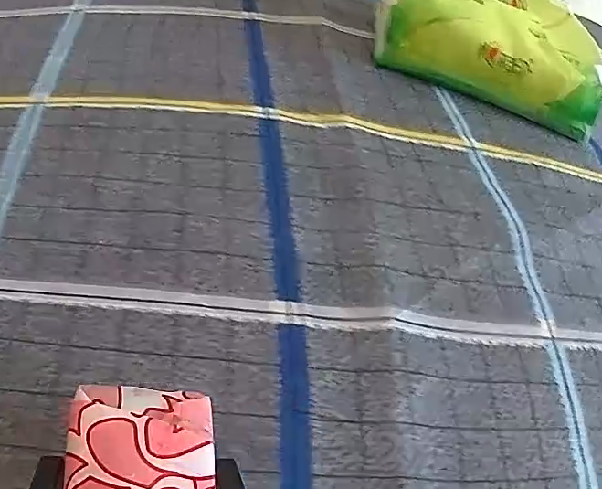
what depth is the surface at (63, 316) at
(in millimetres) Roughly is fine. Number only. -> 160
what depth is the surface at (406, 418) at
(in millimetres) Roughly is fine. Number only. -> 162
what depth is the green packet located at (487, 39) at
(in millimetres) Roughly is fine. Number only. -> 281
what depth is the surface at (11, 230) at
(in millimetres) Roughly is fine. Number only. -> 179
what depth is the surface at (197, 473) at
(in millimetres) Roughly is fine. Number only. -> 97
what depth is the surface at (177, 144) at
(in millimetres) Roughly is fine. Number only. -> 227
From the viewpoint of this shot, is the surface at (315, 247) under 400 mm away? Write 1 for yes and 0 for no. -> 1
